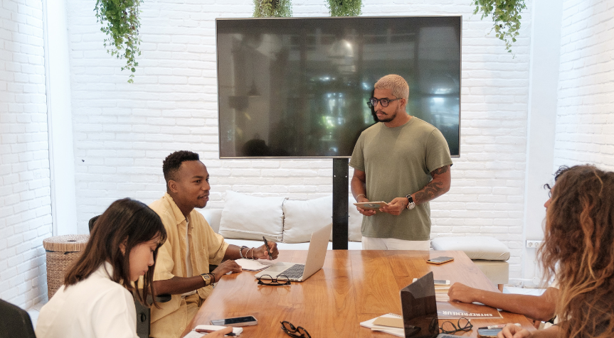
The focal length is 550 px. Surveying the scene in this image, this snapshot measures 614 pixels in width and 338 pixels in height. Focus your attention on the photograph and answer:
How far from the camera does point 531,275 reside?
488 cm

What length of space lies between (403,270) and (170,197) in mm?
1157

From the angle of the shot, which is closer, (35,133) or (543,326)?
(543,326)

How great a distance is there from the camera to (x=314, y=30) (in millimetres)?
3597

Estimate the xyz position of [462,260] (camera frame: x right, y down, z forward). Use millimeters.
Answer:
(799, 475, 2792)

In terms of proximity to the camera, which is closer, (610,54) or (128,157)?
(610,54)

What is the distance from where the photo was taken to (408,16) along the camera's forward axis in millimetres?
3578

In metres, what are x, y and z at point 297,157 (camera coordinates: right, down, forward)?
(-0.06, -0.07, 3.64)

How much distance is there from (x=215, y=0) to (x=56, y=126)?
1765 mm

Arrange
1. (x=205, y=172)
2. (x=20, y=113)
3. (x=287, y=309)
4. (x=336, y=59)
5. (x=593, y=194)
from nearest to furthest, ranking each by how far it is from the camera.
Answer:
(x=593, y=194) → (x=287, y=309) → (x=205, y=172) → (x=336, y=59) → (x=20, y=113)

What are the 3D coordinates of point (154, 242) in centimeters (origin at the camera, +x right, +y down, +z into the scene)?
(-47, 23, 172)

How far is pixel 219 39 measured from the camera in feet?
11.9

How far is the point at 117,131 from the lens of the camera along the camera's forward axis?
505cm

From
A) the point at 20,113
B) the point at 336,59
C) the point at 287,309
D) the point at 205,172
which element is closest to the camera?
the point at 287,309

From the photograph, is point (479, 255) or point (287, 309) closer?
point (287, 309)

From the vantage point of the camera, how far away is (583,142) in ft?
13.8

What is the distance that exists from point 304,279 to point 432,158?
1.26 meters

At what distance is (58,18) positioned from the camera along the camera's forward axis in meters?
4.85

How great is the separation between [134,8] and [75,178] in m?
1.74

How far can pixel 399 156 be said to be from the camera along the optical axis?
329cm

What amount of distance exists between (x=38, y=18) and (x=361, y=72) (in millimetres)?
2809

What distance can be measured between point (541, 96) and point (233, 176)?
2834mm

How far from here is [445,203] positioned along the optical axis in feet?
16.3
